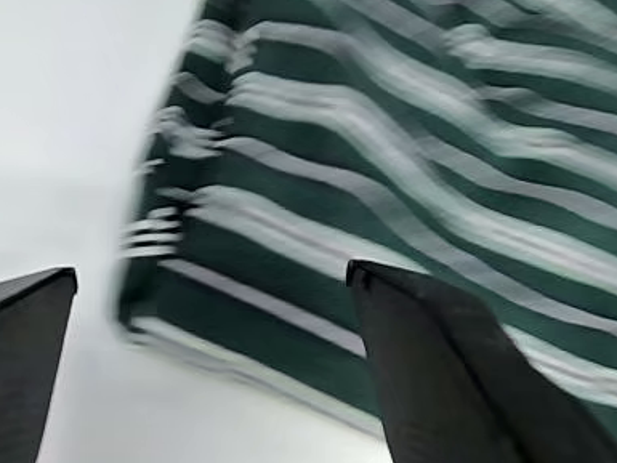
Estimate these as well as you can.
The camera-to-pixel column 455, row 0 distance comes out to 21.2 centimetres.
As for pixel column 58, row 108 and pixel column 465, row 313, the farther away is pixel column 58, row 108.
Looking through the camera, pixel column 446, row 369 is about 6.7 centimetres away.
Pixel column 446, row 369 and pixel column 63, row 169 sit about 12.8 centimetres from each other.
